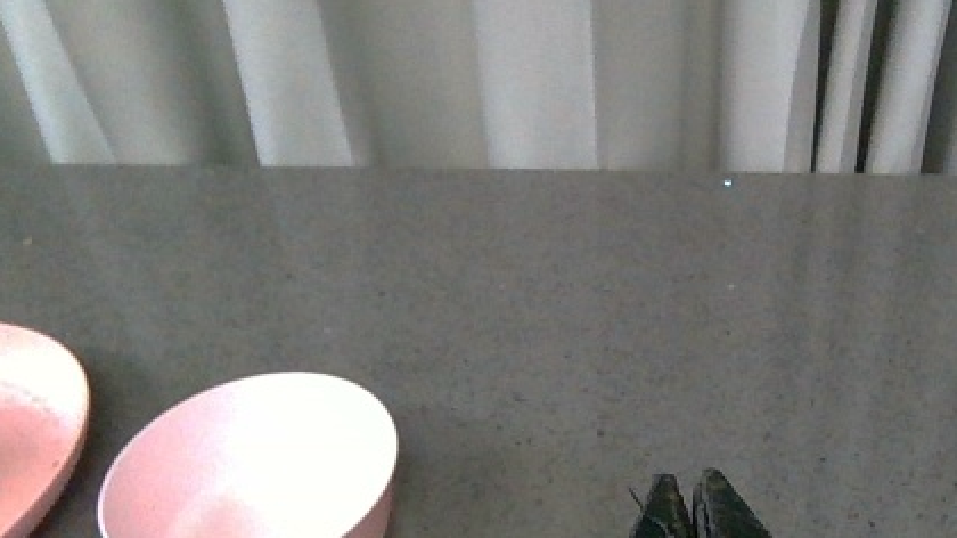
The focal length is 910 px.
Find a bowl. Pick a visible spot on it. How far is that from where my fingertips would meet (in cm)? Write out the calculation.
Where the fingertips would meet: pixel (687, 497), depth ≈ 10.0 cm
Bowl: pixel (247, 504), depth ≈ 41.2 cm
Forward = object depth - fingertip depth = 41.2 - 10.0 = 31.2 cm
Right of the fingertips ≈ -17.6 cm
Down from the fingertips ≈ 7.4 cm
Distance = √(forward² + right² + down²) = √(31.2² + (-17.6)² + 7.4²) = 36.6 cm
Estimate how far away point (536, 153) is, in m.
0.716
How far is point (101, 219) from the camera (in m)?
0.664
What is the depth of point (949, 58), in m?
0.659
